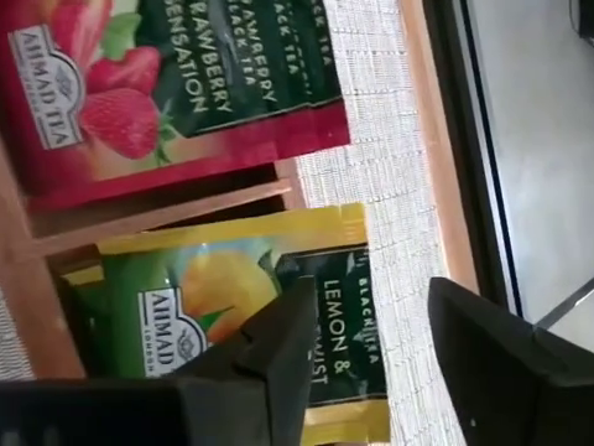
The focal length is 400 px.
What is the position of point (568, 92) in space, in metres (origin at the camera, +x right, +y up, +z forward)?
(1.306, 0.631, 1.798)

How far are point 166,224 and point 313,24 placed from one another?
0.067m

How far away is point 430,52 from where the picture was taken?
233 millimetres

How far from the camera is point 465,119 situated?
23.7cm

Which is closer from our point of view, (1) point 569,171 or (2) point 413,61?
(2) point 413,61

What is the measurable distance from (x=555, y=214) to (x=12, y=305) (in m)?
2.057

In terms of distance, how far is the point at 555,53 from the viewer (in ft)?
5.698

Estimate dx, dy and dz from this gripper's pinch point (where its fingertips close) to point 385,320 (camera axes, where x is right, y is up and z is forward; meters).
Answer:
(0.025, -0.033, 0.103)

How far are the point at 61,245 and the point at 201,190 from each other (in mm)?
38

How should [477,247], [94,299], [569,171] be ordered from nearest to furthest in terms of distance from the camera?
[94,299], [477,247], [569,171]

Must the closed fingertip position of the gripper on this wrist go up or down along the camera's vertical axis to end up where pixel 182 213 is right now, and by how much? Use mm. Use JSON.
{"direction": "up", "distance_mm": 21}

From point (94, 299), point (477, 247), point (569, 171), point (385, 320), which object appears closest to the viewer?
point (94, 299)

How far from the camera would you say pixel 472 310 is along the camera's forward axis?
0.260 ft

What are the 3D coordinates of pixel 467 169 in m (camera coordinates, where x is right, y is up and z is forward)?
(0.108, 0.034, 0.244)

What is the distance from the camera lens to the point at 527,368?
0.057m

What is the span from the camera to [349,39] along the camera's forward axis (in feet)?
0.668

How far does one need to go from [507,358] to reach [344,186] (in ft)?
0.469

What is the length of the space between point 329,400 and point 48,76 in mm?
118

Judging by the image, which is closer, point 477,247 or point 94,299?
point 94,299

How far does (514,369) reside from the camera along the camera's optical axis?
61 mm

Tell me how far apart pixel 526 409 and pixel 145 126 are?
11.0 centimetres

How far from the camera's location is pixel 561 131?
5.763 ft

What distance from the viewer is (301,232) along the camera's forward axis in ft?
0.390

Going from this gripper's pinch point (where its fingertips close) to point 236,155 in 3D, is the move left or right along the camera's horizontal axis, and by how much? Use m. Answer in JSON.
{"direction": "left", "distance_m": 0.039}

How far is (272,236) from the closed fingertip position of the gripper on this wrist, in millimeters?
35

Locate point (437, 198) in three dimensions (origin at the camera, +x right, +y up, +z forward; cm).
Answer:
(8.5, 1.5, 23.6)

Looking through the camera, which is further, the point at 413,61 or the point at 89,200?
the point at 413,61
